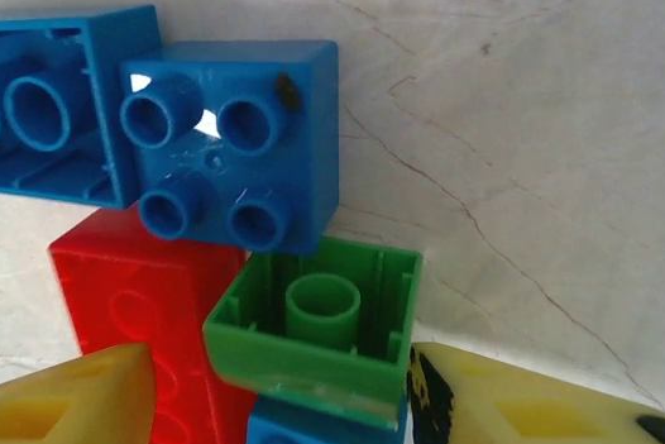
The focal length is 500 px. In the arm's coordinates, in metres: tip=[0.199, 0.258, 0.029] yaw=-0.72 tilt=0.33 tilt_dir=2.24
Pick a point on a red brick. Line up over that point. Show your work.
Red brick: at (147, 318)
Spot straight below the gripper: (280, 368)
Offset right in the picture ≈ -0.027 m
Offset up in the picture ≈ 0.006 m
Picture right, in the arm's axes = (cos(yaw), sin(yaw)) = (cos(-0.72), sin(-0.72)) = (0.752, -0.659)
Picture up, in the arm's axes = (-sin(yaw), cos(yaw)) = (0.659, 0.752)
Move = offset right × picture right + offset up × picture up = -0.027 × (0.752, -0.659) + 0.006 × (0.659, 0.752) = (-0.016, 0.022) m
New position = tip + move = (0.199, 0.258) + (-0.016, 0.022) = (0.183, 0.280) m
Distance to move = √((-0.016)² + 0.022²) = 0.027 m
Lined up before the move (within 0.02 m)? 0.027 ≥ 0.02, so no
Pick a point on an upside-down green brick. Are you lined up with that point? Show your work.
Upside-down green brick: at (316, 318)
Spot straight below the gripper: (280, 368)
Offset right in the picture ≈ 0.007 m
Offset up in the picture ≈ 0.014 m
Picture right, in the arm's axes = (cos(yaw), sin(yaw)) = (cos(-0.72), sin(-0.72)) = (0.752, -0.659)
Picture up, in the arm's axes = (-sin(yaw), cos(yaw)) = (0.659, 0.752)
Move = offset right × picture right + offset up × picture up = 0.007 × (0.752, -0.659) + 0.014 × (0.659, 0.752) = (0.014, 0.006) m
New position = tip + move = (0.199, 0.258) + (0.014, 0.006) = (0.213, 0.264) m
Distance to move = √(0.014² + 0.006²) = 0.015 m
Lined up (within 0.02 m)? 0.015 < 0.02, so yes
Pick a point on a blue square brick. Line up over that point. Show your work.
Blue square brick: at (228, 148)
Spot straight below the gripper: (280, 368)
Offset right in the picture ≈ -0.007 m
Offset up in the picture ≈ 0.043 m
Picture right, in the arm's axes = (cos(yaw), sin(yaw)) = (cos(-0.72), sin(-0.72)) = (0.752, -0.659)
Picture up, in the arm's axes = (-sin(yaw), cos(yaw)) = (0.659, 0.752)
Move = offset right × picture right + offset up × picture up = -0.007 × (0.752, -0.659) + 0.043 × (0.659, 0.752) = (0.023, 0.037) m
New position = tip + move = (0.199, 0.258) + (0.023, 0.037) = (0.222, 0.295) m
Distance to move = √(0.023² + 0.037²) = 0.044 m
Lined up before the move (within 0.02 m)? 0.044 ≥ 0.02, so no
